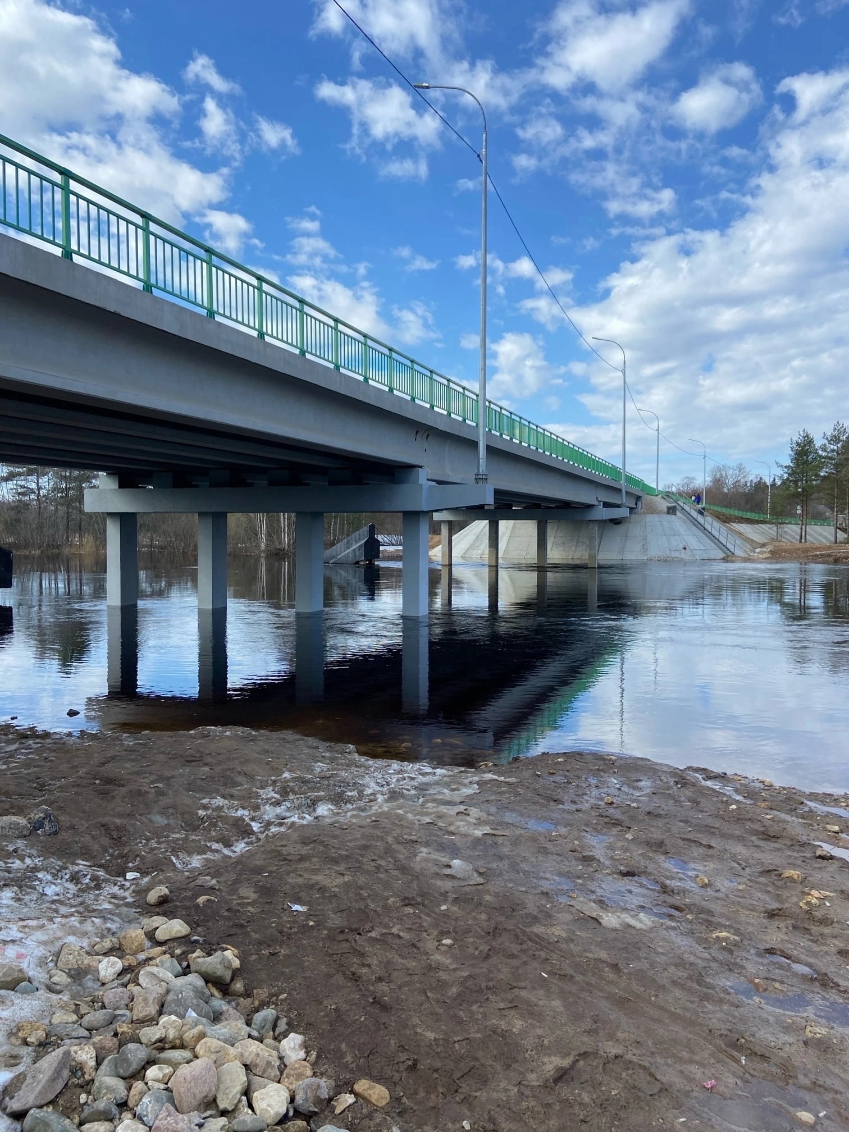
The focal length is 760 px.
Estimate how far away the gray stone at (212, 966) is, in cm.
415.6
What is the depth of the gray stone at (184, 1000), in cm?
377.7
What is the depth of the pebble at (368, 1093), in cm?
338.1
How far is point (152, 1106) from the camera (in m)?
3.10
